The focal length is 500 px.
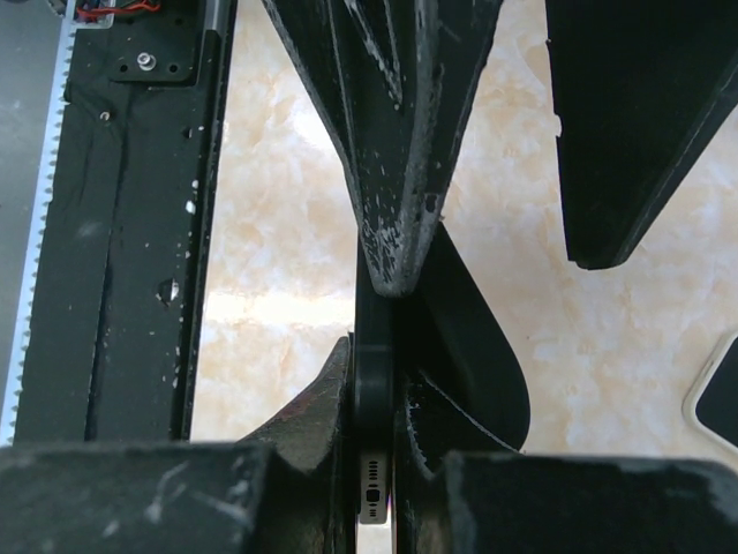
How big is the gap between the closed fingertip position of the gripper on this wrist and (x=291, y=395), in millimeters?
222

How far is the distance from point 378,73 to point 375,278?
37 millimetres

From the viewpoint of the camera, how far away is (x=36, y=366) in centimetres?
37.1

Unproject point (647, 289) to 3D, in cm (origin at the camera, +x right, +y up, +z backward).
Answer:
(19.3, -0.8, -33.5)

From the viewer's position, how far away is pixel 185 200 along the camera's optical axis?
38.4 cm

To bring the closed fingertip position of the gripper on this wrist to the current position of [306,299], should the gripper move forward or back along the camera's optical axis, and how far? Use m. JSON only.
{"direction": "forward", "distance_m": 0.214}

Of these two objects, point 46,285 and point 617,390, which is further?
point 46,285

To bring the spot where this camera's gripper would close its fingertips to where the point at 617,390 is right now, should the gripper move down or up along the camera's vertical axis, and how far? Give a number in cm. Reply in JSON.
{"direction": "down", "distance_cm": 5.5}

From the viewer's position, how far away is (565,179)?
117 millimetres

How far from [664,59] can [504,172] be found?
0.27 m

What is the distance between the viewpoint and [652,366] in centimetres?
32.8

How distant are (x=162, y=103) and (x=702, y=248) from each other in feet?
1.36

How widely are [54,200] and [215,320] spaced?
15.8 centimetres

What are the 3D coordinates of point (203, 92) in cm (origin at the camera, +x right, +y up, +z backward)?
(-12.9, 14.4, -39.5)

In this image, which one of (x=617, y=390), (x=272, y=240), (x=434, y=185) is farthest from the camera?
(x=272, y=240)

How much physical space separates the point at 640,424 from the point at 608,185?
0.28 m

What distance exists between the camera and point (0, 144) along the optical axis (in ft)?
1.32

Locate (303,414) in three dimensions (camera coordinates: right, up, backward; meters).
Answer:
(-0.011, -0.024, -0.089)

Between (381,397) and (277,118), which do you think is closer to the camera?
(381,397)

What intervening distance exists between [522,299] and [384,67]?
11.47 inches

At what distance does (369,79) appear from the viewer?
8.2 centimetres

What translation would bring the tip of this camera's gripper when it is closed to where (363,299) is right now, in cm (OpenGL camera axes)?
(-0.4, 1.7, 4.7)

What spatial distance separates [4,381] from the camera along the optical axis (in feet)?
1.23

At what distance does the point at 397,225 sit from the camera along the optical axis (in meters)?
0.08

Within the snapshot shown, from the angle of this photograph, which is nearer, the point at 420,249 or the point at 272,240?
the point at 420,249

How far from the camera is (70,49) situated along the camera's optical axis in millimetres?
411

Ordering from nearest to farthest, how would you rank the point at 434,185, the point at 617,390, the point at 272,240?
the point at 434,185
the point at 617,390
the point at 272,240
